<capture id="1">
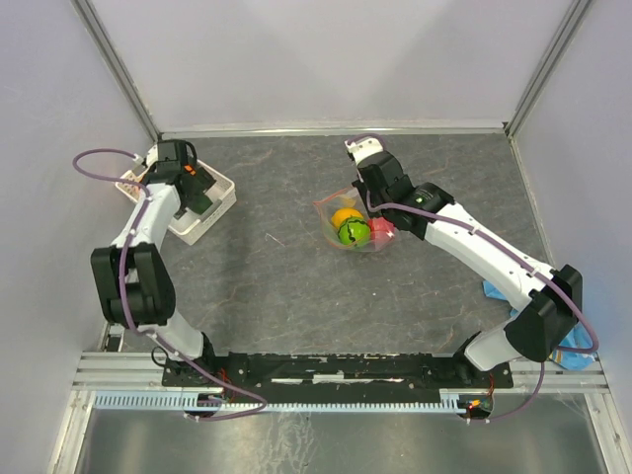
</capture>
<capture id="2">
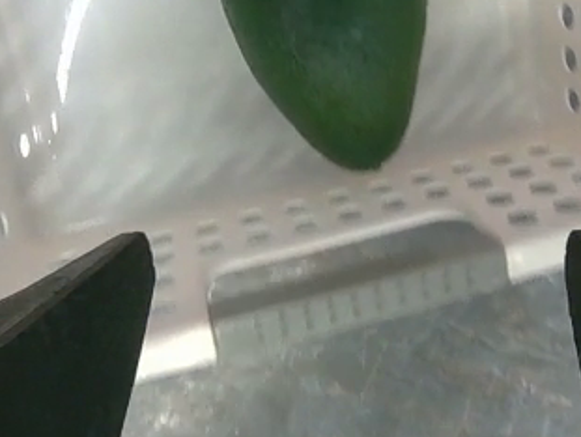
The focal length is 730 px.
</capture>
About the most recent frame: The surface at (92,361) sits 4.8 in from the camera.
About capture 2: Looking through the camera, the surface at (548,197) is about 8.4 in away.
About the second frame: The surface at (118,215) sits 10.1 in from the camera.
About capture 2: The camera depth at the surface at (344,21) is 7.4 in.
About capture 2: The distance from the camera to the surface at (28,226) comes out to 9.8 in.
